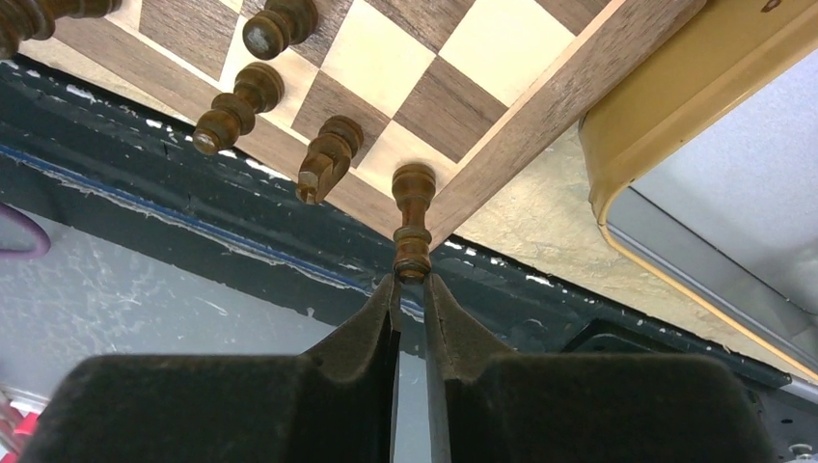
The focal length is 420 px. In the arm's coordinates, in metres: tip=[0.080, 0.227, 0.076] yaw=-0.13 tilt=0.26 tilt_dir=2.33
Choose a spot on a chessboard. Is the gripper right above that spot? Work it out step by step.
Chessboard: at (464, 77)
Going straight down, the gripper lands at: (433, 206)
Offset right in the image ≈ 0.009 m
Offset up in the image ≈ 0.058 m
Image right, in the arm's axes = (cos(yaw), sin(yaw)) = (cos(-0.13), sin(-0.13)) = (0.992, -0.130)
Image up, in the arm's axes = (-sin(yaw), cos(yaw)) = (0.130, 0.992)
Move = offset right × image right + offset up × image up = 0.009 × (0.992, -0.130) + 0.058 × (0.130, 0.992) = (0.016, 0.056) m
Goal = tip + move = (0.080, 0.227) + (0.016, 0.056) = (0.096, 0.283) m
Length of the move = √(0.016² + 0.056²) = 0.058 m
Lined up (within 0.02 m)? 0.058 ≥ 0.02, so no
